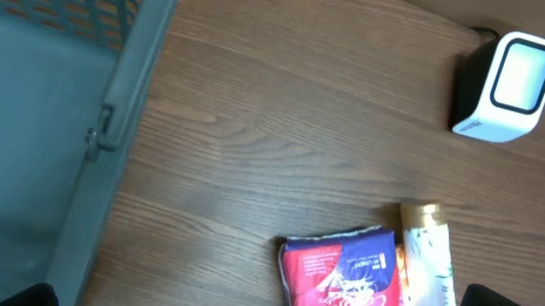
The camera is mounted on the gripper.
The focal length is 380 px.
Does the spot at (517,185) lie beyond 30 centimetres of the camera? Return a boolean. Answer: true
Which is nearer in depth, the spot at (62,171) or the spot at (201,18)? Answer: the spot at (62,171)
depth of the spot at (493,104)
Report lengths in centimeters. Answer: 48.9 centimetres
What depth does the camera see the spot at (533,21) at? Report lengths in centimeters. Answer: 54.4 centimetres
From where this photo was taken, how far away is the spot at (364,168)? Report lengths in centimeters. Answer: 50.4 centimetres
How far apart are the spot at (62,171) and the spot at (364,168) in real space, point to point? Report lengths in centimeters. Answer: 36.1 centimetres
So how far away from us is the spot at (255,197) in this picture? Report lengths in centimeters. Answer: 46.3 centimetres
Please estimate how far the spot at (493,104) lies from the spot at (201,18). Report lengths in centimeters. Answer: 38.2 centimetres
